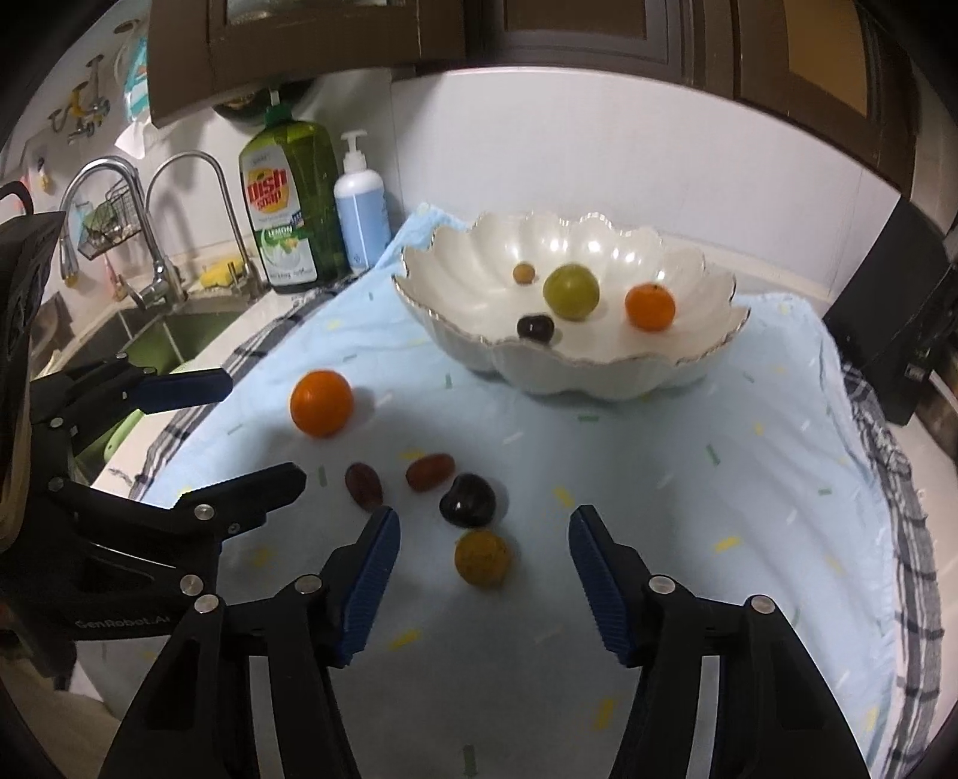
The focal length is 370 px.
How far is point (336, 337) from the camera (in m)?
0.320
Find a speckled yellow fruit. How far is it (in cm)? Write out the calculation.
Location: (484, 558)
Endpoints: (456, 546), (508, 570)
Apparent size = √((508 − 456)² + (570 − 546)²) = 57 px
Physical size ≈ 2.6 cm
Distance from the camera = focal length × physical size ÷ apparent size = 370 × 2.6 ÷ 57 = 16.9 cm
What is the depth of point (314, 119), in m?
0.336
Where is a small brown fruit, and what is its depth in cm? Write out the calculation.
Location: (430, 469)
Endpoints: (407, 482), (453, 459)
Apparent size = √((453 − 407)² + (482 − 459)²) = 51 px
Physical size ≈ 2.9 cm
Distance from the camera = focal length × physical size ÷ apparent size = 370 × 2.9 ÷ 51 = 21.0 cm
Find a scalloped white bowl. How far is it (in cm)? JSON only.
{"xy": [457, 285], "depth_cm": 33.6}
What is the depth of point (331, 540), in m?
0.182
